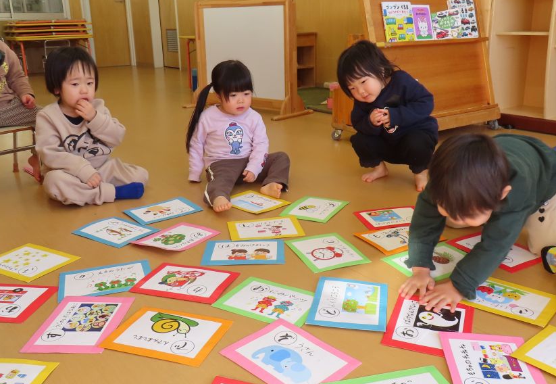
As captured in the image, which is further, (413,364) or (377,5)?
(377,5)

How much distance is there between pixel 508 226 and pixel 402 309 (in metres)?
0.32

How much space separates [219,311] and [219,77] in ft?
3.72

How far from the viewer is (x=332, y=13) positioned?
4.70m

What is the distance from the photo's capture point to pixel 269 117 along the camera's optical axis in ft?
12.3

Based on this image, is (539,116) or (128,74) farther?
(128,74)

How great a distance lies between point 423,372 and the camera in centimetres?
103

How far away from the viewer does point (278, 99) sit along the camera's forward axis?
12.6 ft

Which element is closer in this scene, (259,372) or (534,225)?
(259,372)

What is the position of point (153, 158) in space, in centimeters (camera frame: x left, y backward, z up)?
(67, -270, 18)

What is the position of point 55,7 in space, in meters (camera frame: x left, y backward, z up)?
(3.30, -7.33, 2.74)

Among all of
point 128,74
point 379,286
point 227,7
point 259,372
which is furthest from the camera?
point 128,74

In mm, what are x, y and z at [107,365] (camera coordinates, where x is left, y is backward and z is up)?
(365, -1071, -370)

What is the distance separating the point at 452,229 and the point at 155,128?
2.27 meters

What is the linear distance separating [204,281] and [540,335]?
2.70ft

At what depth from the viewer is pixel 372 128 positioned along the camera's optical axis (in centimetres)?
219

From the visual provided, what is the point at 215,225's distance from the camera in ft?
5.97

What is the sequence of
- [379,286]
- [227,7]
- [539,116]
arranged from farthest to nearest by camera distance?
1. [227,7]
2. [539,116]
3. [379,286]

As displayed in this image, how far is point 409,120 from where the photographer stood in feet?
6.84

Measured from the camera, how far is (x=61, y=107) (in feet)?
6.72

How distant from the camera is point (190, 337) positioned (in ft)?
3.78

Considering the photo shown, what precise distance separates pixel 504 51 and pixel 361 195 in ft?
5.91

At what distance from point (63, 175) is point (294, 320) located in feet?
4.06
